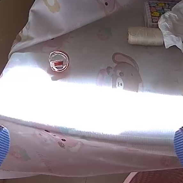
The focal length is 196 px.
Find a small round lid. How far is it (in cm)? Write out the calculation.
Position in the image: (59, 60)
Edge pixels: (49, 61), (69, 61)
Span in the image = 69 − 49 = 20 px
True span ≈ 2.6 cm
Distance = focal length × true span / span in the image = 196 × 2.6 / 20 = 25.5 cm
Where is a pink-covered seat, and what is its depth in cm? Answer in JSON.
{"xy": [124, 93], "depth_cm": 20.7}
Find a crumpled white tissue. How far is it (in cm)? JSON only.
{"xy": [179, 23], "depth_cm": 23.2}
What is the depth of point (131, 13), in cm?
28.9
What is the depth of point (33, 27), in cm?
26.1
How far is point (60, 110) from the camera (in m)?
0.199
